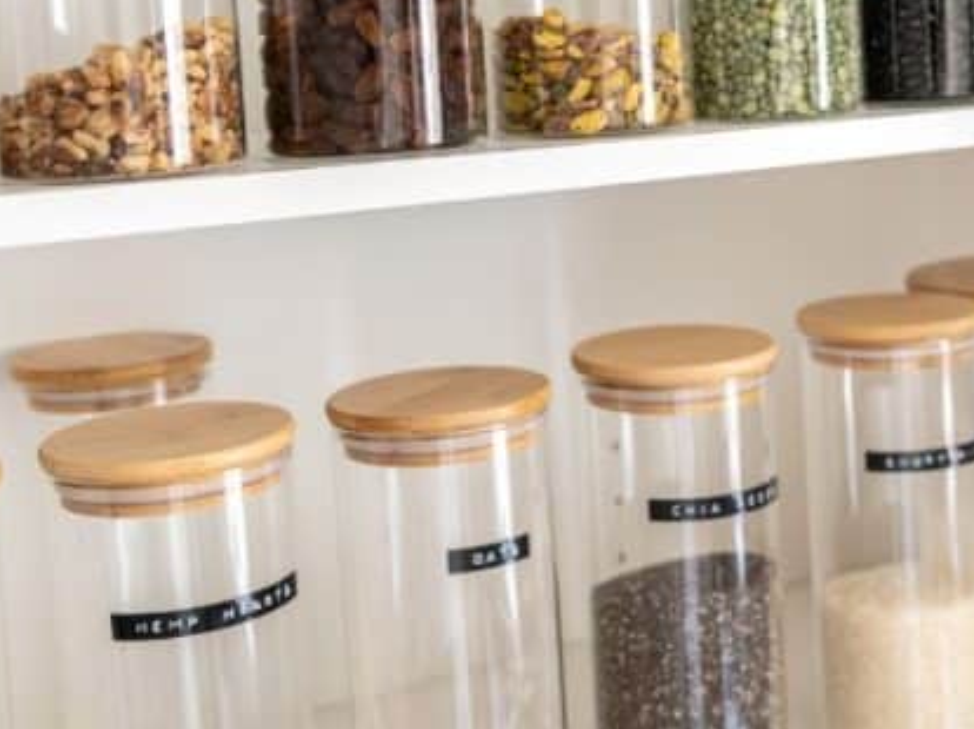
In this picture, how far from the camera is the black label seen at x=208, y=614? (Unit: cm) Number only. 81.6
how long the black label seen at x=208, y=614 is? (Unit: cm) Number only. 7.0
